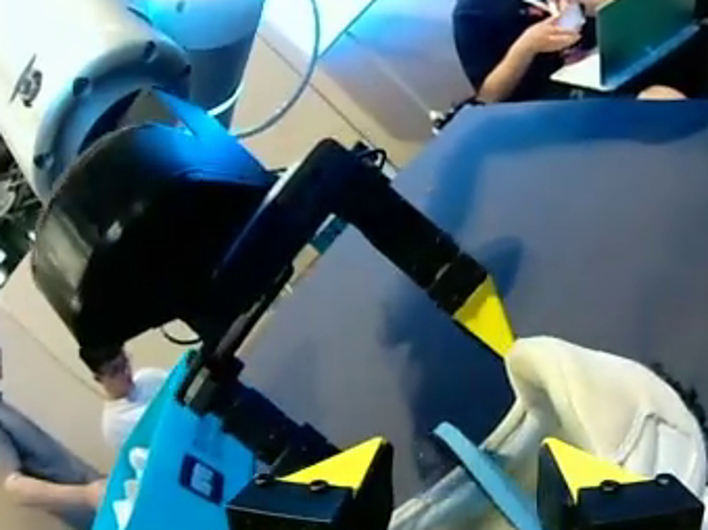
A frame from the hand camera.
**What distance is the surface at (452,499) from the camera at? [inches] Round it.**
The surface at (452,499) sits about 6 inches away.

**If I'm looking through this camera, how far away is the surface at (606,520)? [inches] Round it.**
Around 2 inches.

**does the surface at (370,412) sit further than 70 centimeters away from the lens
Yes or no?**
no

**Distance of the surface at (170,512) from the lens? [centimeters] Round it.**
Depth: 37 centimeters.

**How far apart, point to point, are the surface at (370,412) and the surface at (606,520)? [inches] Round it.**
Approximately 14 inches.

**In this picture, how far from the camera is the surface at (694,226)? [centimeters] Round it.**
23 centimeters or so.

